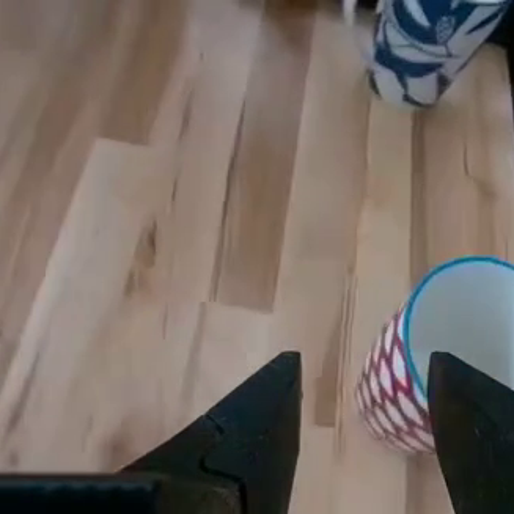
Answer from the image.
How far in the gripper's pointing direction does the blue mug at <433, 32> lie beyond the fingertips?
284 millimeters
How far are you from the red-and-white patterned mug at <481, 313>? Measure from the fingertips.
133 millimeters
The blue mug at <433, 32>: does the gripper go up or down in its camera picture to point straight at it?
up
right shift needed to reach the blue mug at <433, 32>? (Y/N)
Y
